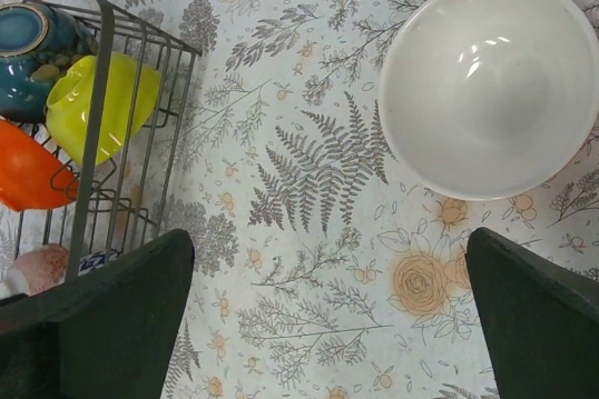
[request] If you stood behind the camera looking the way it points, which hand would be on the side of the white-inside bowl at <492, 68>: left or right?
[reply] right
[request] If this photo were flipped left-to-right, on which side would the yellow-green bowl at <69, 96> appear, left or right?
[reply] right
